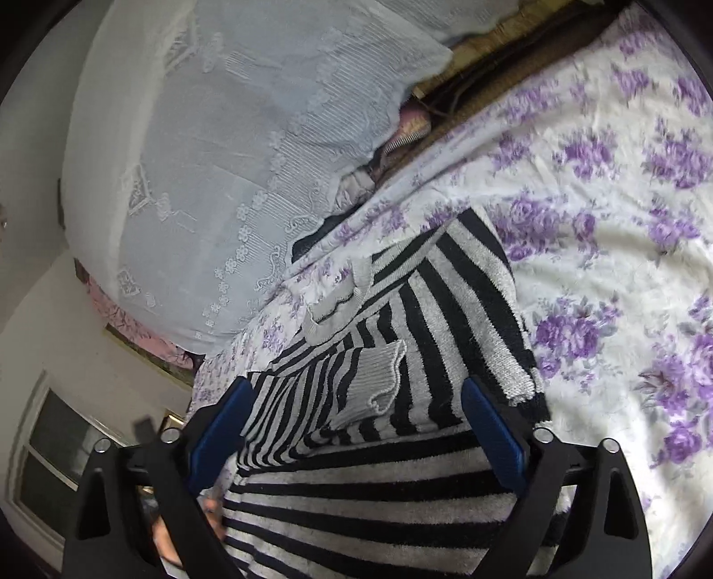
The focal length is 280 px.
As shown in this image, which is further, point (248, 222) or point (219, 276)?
point (219, 276)

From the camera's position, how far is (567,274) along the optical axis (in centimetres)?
12.8

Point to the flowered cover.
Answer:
(624,223)

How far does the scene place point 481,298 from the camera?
15.8 cm

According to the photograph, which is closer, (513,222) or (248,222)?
(513,222)

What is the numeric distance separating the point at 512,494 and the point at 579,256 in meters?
0.136

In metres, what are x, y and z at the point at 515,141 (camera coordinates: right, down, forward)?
(0.142, -0.146, 0.186)

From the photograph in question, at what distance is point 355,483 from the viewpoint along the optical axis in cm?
16.1

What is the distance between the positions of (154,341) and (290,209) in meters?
1.404

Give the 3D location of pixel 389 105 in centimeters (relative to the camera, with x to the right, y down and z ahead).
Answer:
(5.1, -32.6, 36.6)

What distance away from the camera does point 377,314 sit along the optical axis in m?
0.259

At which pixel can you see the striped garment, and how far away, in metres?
(424,312), 0.203 metres

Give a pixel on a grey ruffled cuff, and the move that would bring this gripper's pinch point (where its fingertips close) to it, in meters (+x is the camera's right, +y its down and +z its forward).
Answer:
(374, 383), offset (0.011, 0.024, 0.069)

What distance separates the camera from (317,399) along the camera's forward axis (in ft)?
0.845

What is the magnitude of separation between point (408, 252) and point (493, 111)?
20.9 centimetres

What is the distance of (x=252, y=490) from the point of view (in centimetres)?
26.0

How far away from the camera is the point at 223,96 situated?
1.279ft

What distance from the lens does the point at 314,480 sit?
194 millimetres

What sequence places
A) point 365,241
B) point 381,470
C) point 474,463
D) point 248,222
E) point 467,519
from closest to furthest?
point 467,519 < point 474,463 < point 381,470 < point 365,241 < point 248,222

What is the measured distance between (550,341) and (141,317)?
4.382 feet
